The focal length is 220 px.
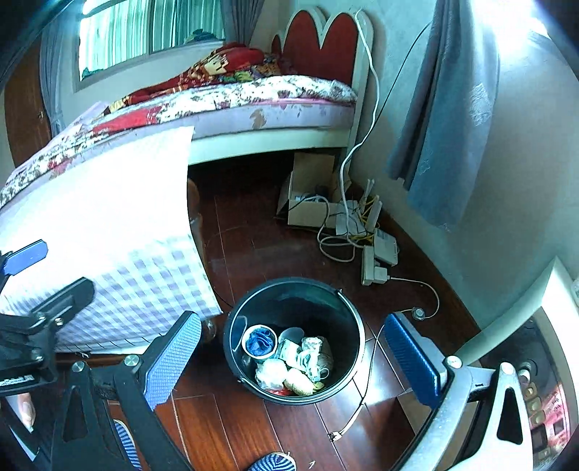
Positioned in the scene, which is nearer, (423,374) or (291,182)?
(423,374)

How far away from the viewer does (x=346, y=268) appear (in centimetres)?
77.1

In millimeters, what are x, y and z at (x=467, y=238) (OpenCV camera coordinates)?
(551, -34, 539)

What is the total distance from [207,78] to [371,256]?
4.915 ft

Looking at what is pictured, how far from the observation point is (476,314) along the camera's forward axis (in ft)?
1.718

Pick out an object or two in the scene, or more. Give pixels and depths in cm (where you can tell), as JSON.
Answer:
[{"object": "cardboard box", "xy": [311, 188], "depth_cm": 105.3}, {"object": "wood floor", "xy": [253, 232], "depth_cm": 87.9}, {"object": "curtain", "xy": [445, 120], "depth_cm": 35.8}, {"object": "black bucket", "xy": [294, 341]}, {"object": "trash", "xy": [290, 359], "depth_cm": 43.6}]

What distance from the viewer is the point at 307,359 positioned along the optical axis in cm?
41.1

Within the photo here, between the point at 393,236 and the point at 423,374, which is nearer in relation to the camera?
the point at 423,374

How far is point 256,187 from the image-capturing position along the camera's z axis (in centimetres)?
110.7

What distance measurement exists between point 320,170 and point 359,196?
0.229 meters

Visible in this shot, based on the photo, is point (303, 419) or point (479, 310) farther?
point (479, 310)

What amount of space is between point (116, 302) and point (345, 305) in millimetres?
403

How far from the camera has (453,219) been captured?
432mm

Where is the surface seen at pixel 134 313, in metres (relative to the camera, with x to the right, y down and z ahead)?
(-0.271, 0.111, 0.300)

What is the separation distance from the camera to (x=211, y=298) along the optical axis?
13.65 inches

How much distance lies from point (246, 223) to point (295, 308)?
1.709 ft

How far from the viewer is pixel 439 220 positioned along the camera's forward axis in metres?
0.459

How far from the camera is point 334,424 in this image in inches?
16.48
